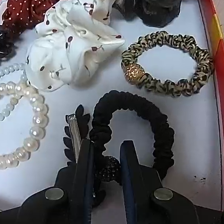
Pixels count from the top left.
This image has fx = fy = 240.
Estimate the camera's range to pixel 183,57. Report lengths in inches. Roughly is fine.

6 inches

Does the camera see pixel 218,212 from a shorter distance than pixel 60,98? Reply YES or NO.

YES

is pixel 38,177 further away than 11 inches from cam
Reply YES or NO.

NO

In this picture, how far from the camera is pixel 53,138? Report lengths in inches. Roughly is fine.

6 inches

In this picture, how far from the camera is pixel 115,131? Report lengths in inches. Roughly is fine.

6 inches

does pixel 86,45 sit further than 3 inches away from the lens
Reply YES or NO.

YES

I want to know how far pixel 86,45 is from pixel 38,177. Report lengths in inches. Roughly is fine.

3 inches

